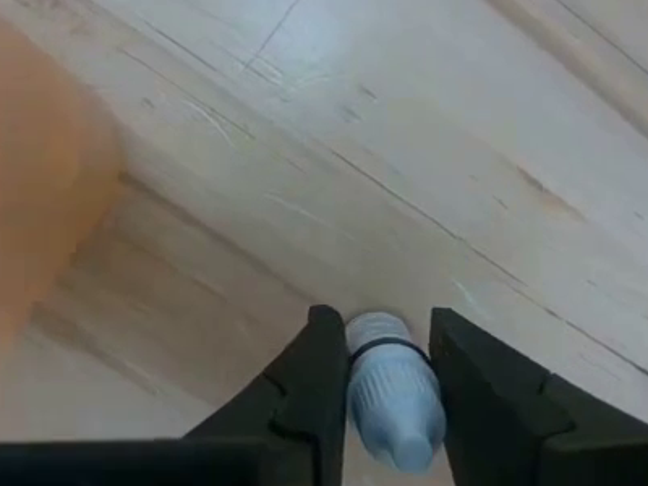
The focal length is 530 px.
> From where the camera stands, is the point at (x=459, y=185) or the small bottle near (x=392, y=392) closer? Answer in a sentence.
The closer one is the small bottle near (x=392, y=392).
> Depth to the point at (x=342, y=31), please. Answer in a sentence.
The depth is 117 mm.
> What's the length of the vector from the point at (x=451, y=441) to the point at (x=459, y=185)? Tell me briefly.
~59 mm
